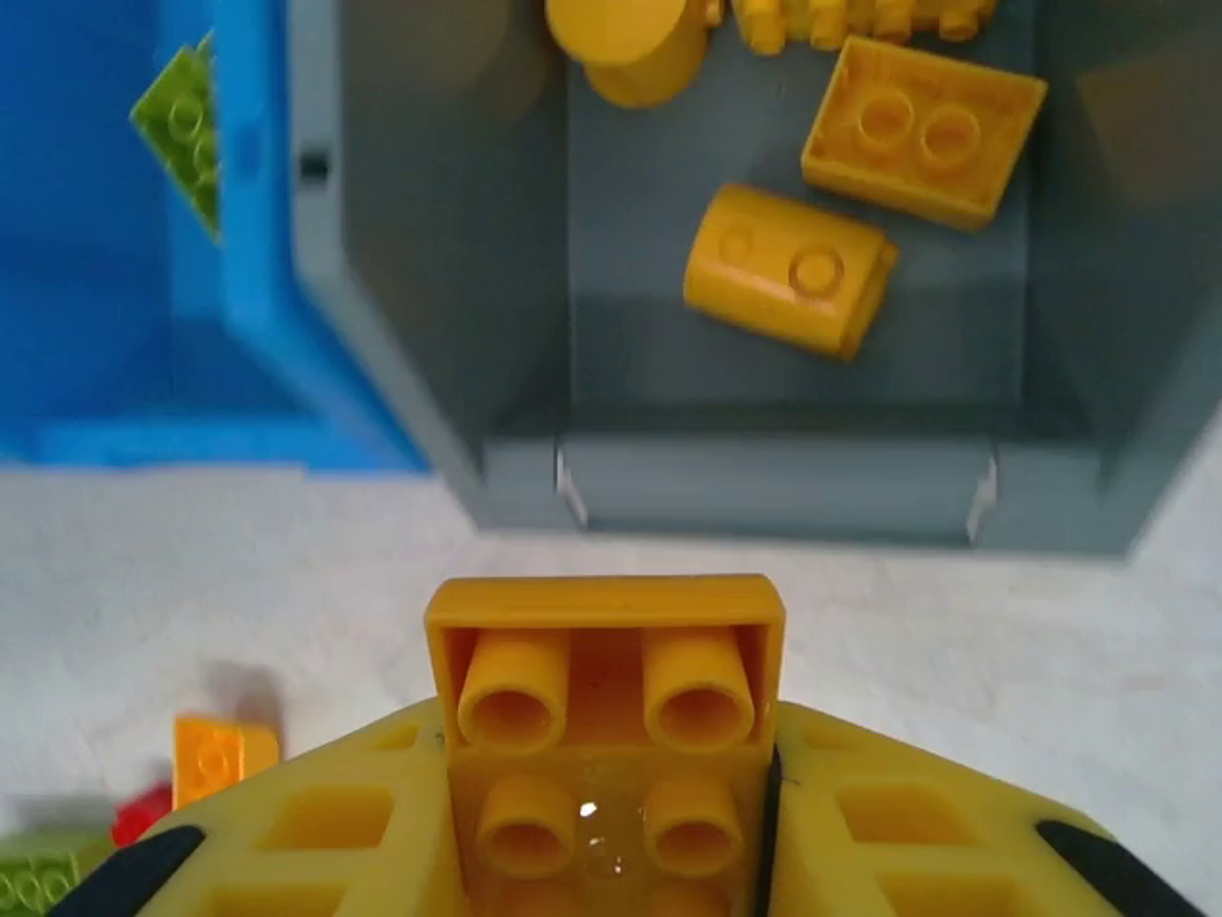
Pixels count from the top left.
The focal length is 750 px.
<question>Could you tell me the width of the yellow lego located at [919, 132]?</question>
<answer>4.8 cm</answer>
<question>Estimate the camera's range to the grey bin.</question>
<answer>18.0 cm</answer>
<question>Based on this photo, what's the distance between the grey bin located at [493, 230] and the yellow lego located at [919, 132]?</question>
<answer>10.5 cm</answer>
